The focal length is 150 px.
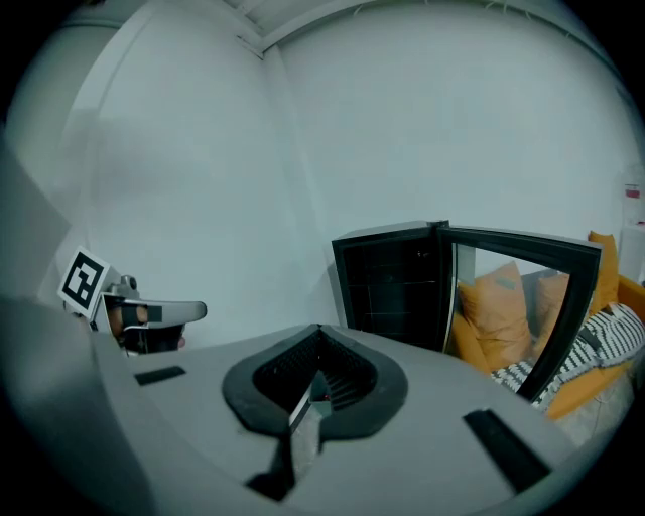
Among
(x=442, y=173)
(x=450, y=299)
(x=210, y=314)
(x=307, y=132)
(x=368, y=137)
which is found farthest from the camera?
(x=307, y=132)

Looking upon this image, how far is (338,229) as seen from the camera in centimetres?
87.6

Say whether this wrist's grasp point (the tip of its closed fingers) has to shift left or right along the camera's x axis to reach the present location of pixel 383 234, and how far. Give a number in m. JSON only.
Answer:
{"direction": "right", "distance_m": 0.205}

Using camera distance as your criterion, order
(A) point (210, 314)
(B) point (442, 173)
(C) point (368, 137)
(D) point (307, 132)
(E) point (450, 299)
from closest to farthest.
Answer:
(E) point (450, 299), (A) point (210, 314), (B) point (442, 173), (C) point (368, 137), (D) point (307, 132)

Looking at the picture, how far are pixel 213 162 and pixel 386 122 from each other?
849 mm

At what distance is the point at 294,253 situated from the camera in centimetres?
89.9

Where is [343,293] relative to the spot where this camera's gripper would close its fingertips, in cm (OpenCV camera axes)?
(8.8, 10.1, 47.0)

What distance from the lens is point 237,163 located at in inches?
22.90

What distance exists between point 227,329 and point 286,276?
0.403 metres

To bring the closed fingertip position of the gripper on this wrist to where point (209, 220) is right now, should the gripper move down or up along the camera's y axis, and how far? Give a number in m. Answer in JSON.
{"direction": "up", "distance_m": 0.176}

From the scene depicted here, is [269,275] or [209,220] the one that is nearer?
[209,220]

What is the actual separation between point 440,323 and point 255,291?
28.44 inches

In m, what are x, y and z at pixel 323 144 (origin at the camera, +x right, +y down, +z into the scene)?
(0.004, -0.638, 0.773)

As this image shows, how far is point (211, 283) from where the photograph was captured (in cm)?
45.7

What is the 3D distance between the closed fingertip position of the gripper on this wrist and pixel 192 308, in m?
0.167

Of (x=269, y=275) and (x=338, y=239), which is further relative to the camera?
(x=269, y=275)

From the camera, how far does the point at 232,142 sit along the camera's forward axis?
0.549 m

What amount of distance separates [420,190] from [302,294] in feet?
2.891

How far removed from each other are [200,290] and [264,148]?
2.613ft

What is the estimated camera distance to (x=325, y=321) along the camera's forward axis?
1013 millimetres

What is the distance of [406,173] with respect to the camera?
0.657 m

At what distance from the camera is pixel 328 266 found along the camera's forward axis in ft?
3.038

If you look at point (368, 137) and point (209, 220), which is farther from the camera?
point (368, 137)

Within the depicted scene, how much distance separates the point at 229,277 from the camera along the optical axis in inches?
20.64

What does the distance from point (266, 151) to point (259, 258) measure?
0.619 metres

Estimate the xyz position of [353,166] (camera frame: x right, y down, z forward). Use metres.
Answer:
(0.168, -0.474, 0.750)

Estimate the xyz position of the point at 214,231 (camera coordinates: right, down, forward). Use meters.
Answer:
(-0.397, -0.084, 0.486)
